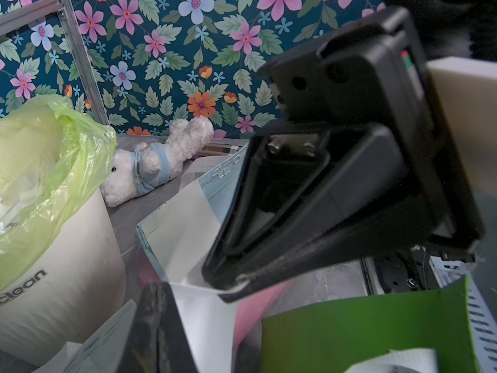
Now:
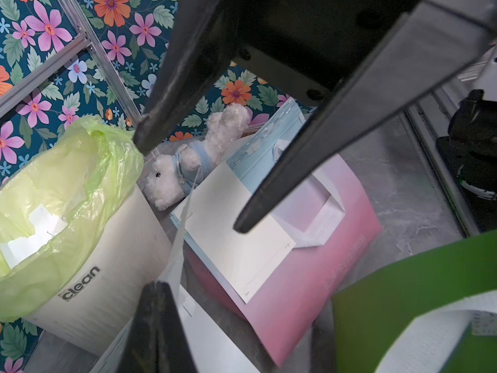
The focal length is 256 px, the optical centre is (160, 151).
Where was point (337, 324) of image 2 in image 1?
[266, 346]
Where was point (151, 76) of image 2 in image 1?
[122, 64]
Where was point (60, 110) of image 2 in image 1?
[14, 73]
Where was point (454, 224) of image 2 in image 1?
[359, 265]
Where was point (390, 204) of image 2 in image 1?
hidden
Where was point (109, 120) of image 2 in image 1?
[67, 97]
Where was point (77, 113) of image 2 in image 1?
[33, 81]
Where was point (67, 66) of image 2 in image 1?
[32, 26]
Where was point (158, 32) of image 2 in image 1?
[140, 21]
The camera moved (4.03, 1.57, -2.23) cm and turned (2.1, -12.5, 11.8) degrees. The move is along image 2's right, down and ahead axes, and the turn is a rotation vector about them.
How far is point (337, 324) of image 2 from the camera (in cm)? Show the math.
In image 1: (266, 346)
Lens distortion: small, but non-square pixels can throw off triangulation
Estimated depth ≈ 30.1 cm
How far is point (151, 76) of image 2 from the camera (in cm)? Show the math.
In image 1: (122, 64)
Lens distortion: small, but non-square pixels can throw off triangulation
Estimated depth ≈ 85.4 cm
